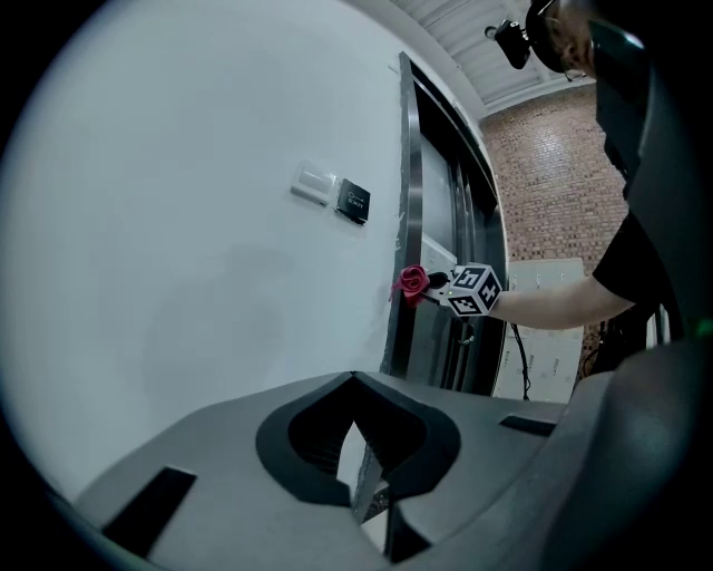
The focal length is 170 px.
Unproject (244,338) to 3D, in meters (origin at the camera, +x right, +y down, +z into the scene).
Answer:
(-0.182, 0.094, 0.243)

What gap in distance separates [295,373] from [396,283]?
1.013ft

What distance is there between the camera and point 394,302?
0.427 meters

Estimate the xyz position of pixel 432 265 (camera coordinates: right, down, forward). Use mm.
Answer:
(456, -93, 924)

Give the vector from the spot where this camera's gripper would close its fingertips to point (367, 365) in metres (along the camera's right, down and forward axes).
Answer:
(0.023, 0.150, 0.276)

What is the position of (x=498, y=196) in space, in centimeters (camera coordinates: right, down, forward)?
(209.7, -124.0, 184.6)

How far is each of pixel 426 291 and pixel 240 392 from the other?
438 millimetres

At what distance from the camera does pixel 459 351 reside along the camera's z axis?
1.082m

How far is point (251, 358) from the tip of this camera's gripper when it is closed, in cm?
24.2

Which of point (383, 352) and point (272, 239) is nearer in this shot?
point (272, 239)

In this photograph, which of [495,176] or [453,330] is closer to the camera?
[453,330]

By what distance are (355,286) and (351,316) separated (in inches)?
2.67

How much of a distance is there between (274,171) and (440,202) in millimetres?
1143

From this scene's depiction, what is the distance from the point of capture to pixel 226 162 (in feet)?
0.725

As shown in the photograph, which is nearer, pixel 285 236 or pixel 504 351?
pixel 285 236

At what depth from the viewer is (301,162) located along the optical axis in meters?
0.305

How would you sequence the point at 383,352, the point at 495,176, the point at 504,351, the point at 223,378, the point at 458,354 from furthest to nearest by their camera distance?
the point at 495,176 > the point at 504,351 > the point at 458,354 > the point at 383,352 > the point at 223,378

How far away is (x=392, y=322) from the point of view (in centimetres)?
41.8

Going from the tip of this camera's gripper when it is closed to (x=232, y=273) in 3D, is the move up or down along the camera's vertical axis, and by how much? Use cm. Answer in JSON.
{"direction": "up", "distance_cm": 6.7}

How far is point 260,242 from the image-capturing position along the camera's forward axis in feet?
0.866

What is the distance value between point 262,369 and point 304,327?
0.357 feet

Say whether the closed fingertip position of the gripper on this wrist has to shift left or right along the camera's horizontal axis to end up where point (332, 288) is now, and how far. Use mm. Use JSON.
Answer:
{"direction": "left", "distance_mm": 53}

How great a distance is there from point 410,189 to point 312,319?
45.7 cm

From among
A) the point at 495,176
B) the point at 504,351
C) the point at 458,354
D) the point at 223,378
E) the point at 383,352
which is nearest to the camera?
the point at 223,378

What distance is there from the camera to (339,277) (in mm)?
353

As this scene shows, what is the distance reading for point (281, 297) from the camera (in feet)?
0.930

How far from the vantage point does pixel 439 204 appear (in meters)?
1.033
